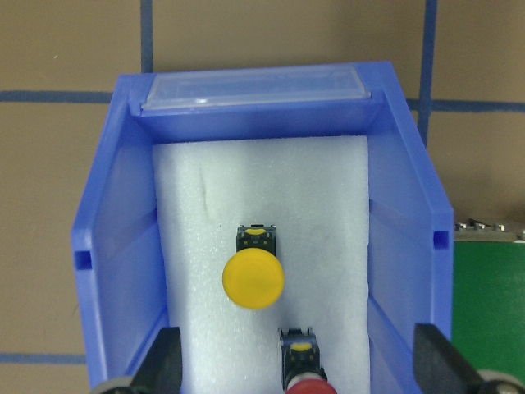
Distance the end effector must still advance to draw level with the yellow cap at column 252, row 274? -> 2.9 inches
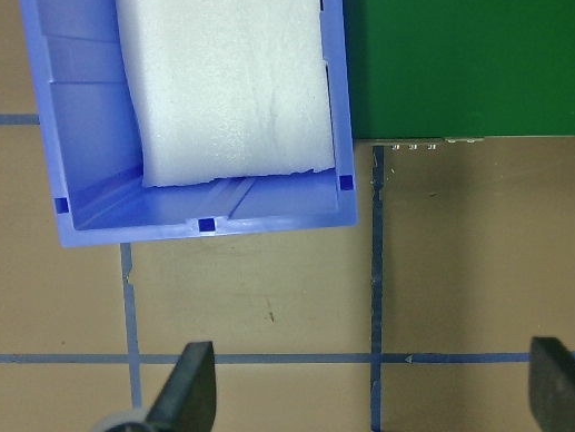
Distance the end effector must still advance to draw level with the blue plastic bin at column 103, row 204? -> 8.7 inches
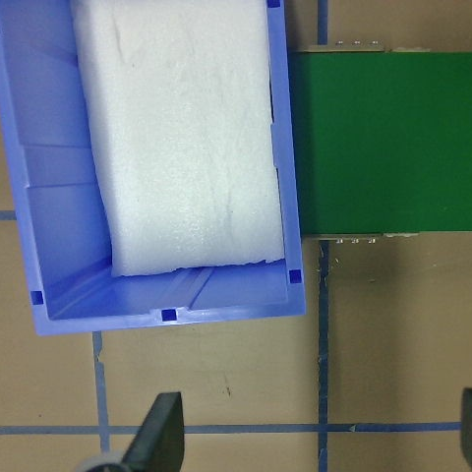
Distance the end effector must still advance to draw level with the blue plastic bin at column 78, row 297? -> 8.2 inches
